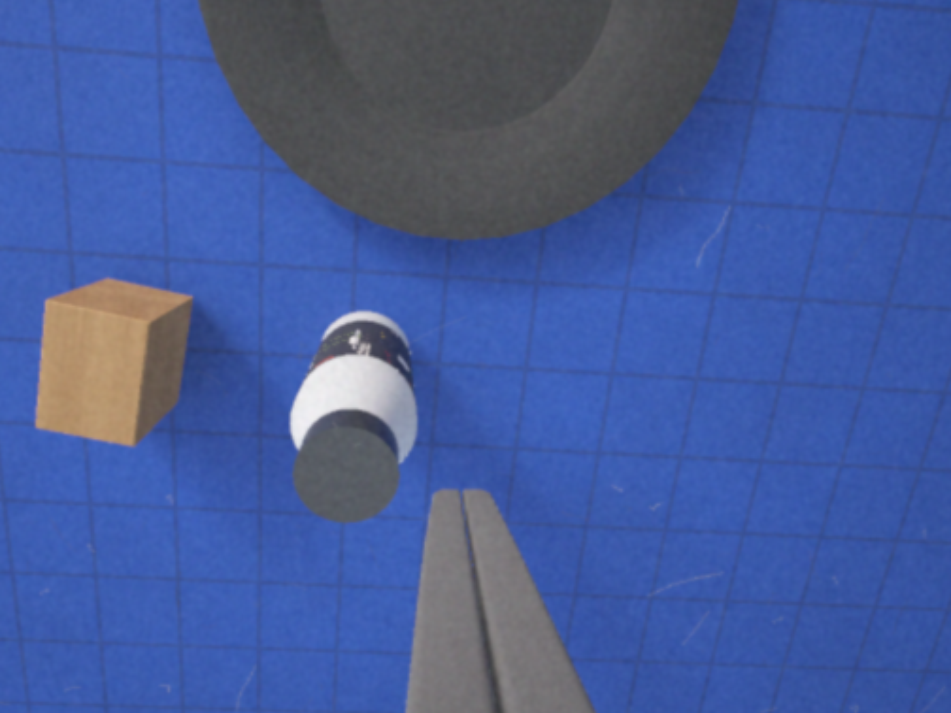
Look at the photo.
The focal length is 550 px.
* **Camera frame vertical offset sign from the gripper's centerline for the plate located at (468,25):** up
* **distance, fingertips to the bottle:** 5.1 centimeters
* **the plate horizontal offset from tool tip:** 1.3 centimeters right
